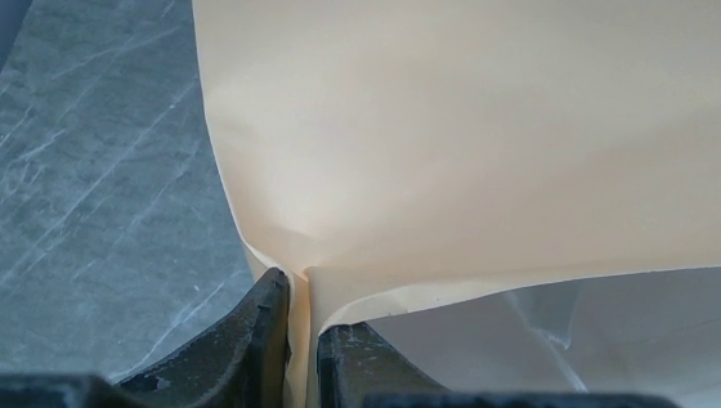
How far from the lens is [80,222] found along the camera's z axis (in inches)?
13.91

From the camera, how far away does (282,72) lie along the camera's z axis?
0.224 m

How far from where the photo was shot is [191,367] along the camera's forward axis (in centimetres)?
7.9

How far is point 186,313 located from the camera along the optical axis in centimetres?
34.4

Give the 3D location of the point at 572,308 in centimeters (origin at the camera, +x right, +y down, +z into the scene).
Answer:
(12.2, 6.1, 32.9)

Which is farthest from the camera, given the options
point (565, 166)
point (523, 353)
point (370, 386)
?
point (523, 353)

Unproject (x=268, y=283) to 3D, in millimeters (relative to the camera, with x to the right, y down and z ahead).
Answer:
(-20, 18, 121)

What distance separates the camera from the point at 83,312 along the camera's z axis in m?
0.347

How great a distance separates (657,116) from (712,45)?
3.8 cm

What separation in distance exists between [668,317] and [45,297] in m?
0.384

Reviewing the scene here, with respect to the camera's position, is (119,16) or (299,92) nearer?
(299,92)

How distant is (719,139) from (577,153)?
53 millimetres

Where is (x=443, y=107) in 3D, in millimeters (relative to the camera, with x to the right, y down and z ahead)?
(32, -38, 220)

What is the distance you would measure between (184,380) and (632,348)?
0.315 m

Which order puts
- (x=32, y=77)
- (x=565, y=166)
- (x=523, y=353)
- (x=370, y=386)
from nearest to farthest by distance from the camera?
1. (x=370, y=386)
2. (x=565, y=166)
3. (x=523, y=353)
4. (x=32, y=77)

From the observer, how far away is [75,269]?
0.350 meters

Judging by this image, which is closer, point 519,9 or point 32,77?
point 519,9

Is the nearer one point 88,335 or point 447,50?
point 447,50

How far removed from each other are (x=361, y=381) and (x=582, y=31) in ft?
0.653

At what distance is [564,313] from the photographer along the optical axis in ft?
1.077

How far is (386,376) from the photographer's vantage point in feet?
0.249

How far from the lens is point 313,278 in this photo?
13.0 cm

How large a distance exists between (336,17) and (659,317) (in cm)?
25.1
